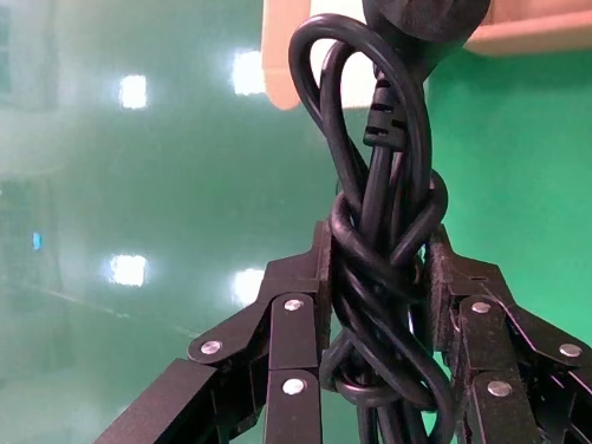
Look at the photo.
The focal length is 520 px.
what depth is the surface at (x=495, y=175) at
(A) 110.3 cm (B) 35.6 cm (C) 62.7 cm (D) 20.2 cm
B
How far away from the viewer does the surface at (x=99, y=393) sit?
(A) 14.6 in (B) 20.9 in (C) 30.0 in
C
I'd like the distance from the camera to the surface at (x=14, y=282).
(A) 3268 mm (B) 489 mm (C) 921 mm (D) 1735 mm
C
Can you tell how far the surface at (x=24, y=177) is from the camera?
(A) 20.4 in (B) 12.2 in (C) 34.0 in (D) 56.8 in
C
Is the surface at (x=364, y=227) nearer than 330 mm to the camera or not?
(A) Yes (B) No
A
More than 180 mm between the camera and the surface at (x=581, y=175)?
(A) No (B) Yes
B
